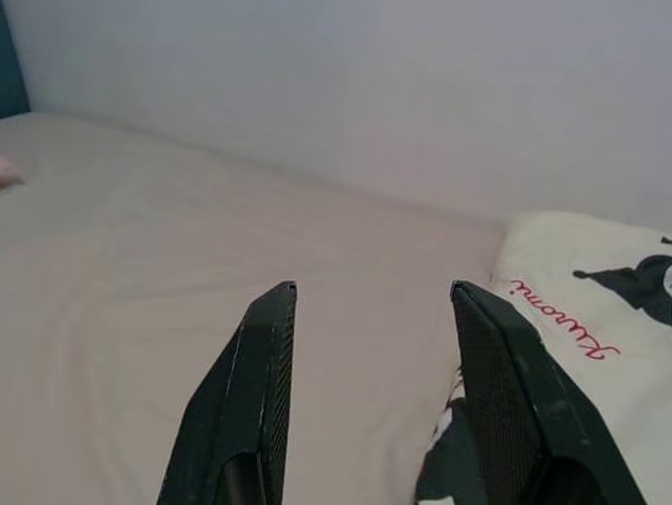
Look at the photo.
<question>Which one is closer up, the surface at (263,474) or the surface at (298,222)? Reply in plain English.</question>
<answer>I'd say the surface at (263,474).</answer>
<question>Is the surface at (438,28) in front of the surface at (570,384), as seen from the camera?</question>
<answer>Nope.</answer>
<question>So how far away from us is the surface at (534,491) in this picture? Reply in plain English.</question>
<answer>7.2 centimetres, roughly.</answer>
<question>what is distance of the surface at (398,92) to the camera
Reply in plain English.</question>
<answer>Estimated at 87.7 centimetres.</answer>
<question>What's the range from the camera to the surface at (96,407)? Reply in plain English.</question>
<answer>Close to 56.3 centimetres.</answer>
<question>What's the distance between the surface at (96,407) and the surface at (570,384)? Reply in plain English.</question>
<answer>59.2 centimetres or so.</answer>
